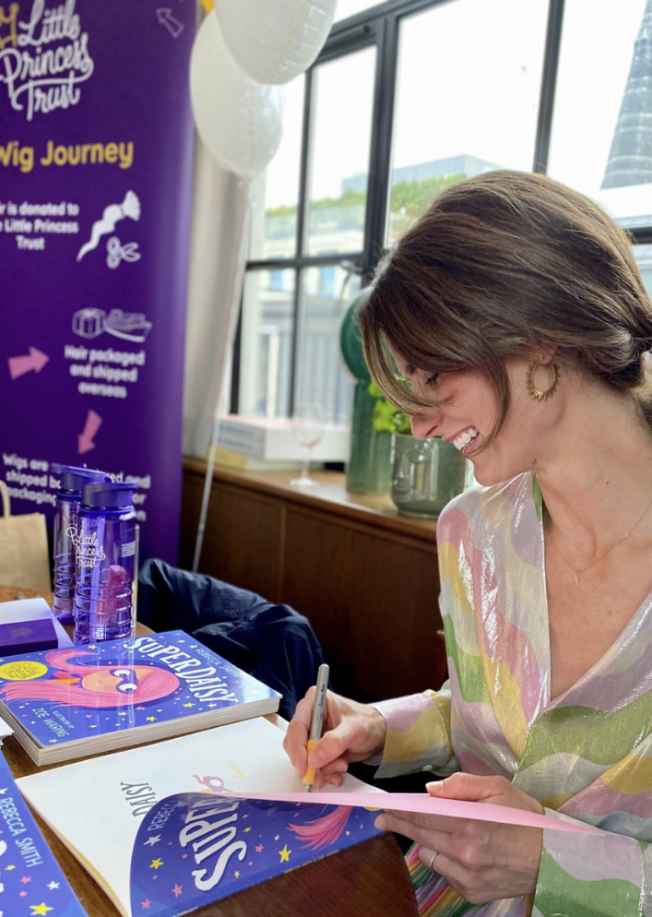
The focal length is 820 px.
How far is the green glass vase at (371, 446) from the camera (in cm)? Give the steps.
Edges: (370, 382), (363, 495)
True size ≈ 32.8 cm
Size in pixels = √((370 - 363)² + (495 - 382)²) = 113 px
Depth = focal length × true size / size in pixels = 820 × 32.8 / 113 = 238.0 cm
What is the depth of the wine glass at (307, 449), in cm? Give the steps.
Edges: (317, 404), (306, 487)
True size ≈ 26.4 cm
Size in pixels = √((317 - 306)² + (487 - 404)²) = 84 px
Depth = focal length × true size / size in pixels = 820 × 26.4 / 84 = 257.7 cm
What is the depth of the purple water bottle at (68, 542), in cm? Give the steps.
Edges: (86, 468), (61, 623)
True size ≈ 24.7 cm
Size in pixels = √((86 - 61)² + (623 - 468)²) = 157 px
Depth = focal length × true size / size in pixels = 820 × 24.7 / 157 = 129.0 cm
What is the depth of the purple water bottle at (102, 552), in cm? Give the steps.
Edges: (107, 483), (103, 641)
True size ≈ 23.5 cm
Size in pixels = √((107 - 103)² + (641 - 483)²) = 158 px
Depth = focal length × true size / size in pixels = 820 × 23.5 / 158 = 122.0 cm
